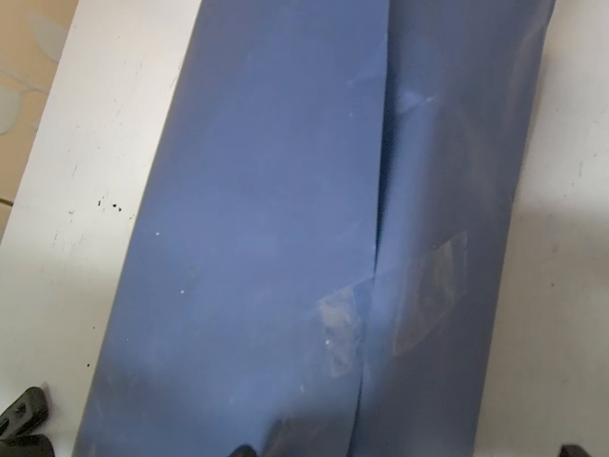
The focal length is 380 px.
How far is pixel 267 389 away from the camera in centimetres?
9.6

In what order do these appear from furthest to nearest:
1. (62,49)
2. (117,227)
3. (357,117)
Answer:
(62,49) → (117,227) → (357,117)

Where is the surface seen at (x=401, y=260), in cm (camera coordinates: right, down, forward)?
(2.4, 0.7, 8.9)

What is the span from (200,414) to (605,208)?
5.72 inches

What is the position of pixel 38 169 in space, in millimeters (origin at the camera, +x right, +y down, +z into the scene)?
(-290, -61, 540)

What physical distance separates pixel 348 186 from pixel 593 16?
13.4cm

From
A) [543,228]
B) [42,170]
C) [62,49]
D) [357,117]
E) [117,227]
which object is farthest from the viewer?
[62,49]

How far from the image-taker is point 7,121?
2.041 ft

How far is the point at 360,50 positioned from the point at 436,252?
5.5 cm

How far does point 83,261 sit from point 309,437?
0.367 meters

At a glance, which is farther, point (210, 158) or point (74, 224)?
point (74, 224)

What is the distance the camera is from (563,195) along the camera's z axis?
0.126 metres

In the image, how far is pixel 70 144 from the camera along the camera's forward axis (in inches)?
19.47

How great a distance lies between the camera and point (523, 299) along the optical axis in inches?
5.01

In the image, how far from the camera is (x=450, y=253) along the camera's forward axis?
9.9cm

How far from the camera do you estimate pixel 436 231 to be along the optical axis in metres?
0.094

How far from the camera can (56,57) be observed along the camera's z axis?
0.648 metres

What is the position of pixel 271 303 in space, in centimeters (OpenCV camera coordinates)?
(-0.7, 1.9, 10.3)

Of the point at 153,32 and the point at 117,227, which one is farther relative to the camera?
the point at 153,32

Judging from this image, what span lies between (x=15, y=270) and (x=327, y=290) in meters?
0.511

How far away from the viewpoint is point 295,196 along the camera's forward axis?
108 mm

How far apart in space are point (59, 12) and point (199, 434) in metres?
0.697

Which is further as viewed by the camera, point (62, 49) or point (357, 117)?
point (62, 49)
